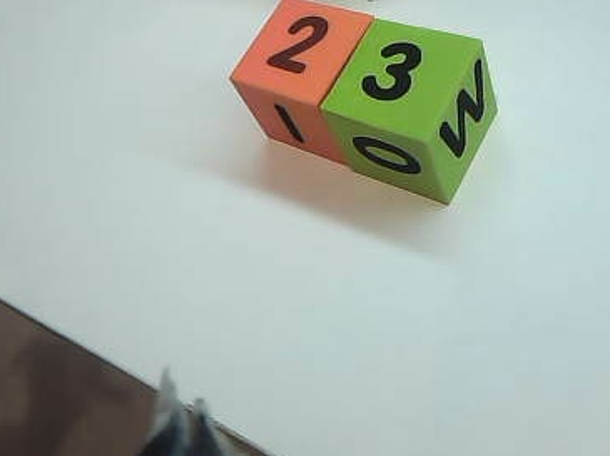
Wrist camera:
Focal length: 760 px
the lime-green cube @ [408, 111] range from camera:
12 inches
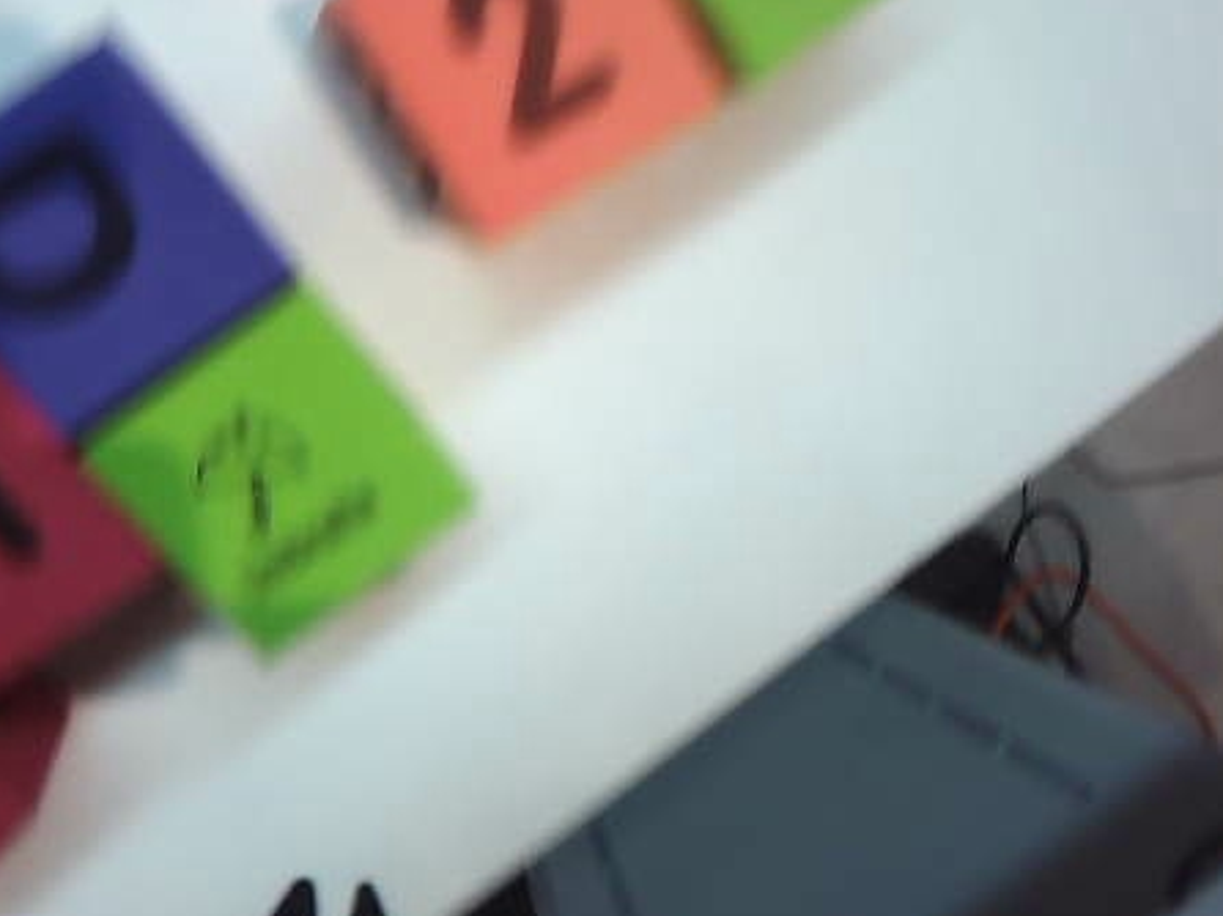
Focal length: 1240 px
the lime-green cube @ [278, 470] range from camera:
8 inches
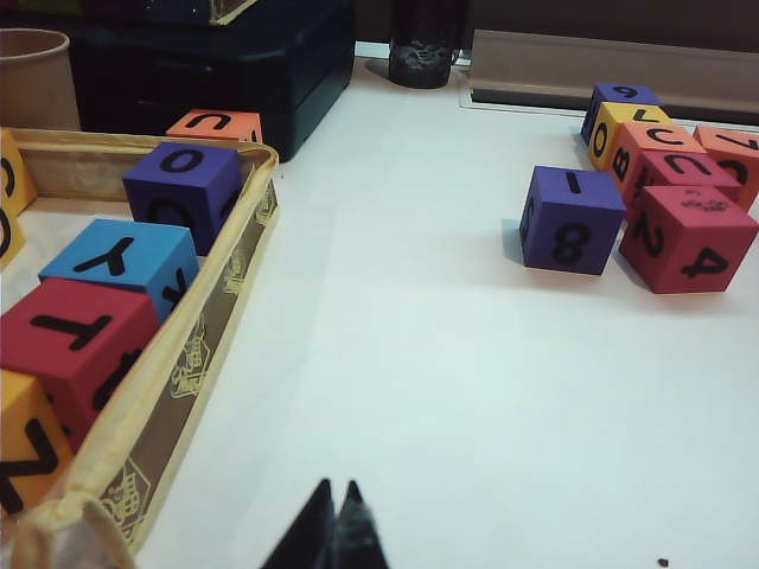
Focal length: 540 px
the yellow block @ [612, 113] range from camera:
18 inches
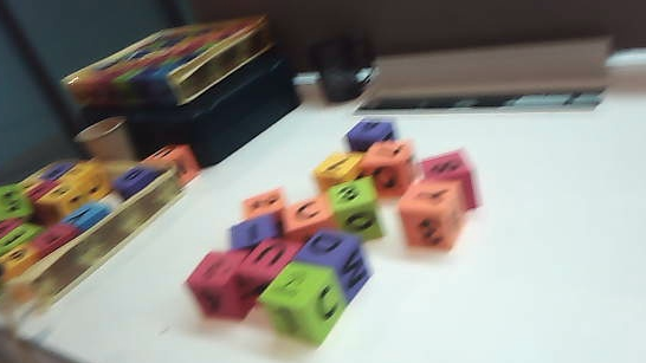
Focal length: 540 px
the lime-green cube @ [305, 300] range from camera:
18 inches
